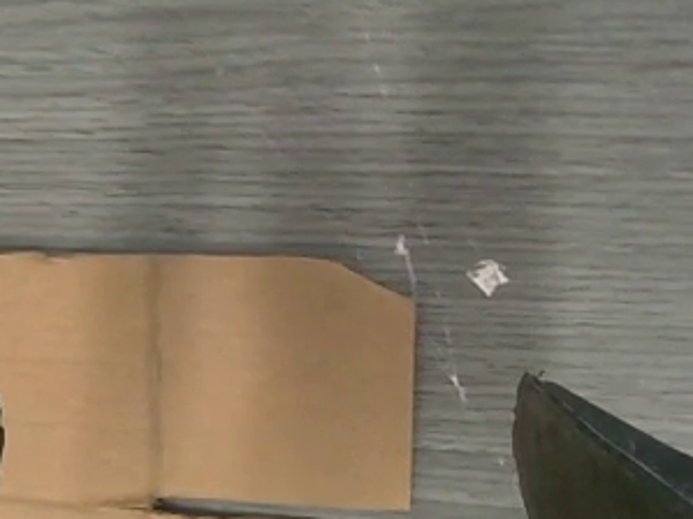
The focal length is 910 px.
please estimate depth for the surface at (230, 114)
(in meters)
0.204 meters.
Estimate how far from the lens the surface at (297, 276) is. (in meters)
0.204 meters.
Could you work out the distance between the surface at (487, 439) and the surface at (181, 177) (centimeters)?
8.9 centimeters.
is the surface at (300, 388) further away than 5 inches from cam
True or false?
True.
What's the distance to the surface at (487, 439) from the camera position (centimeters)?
20.1 centimeters.
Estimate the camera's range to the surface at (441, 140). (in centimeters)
19.9 centimeters.
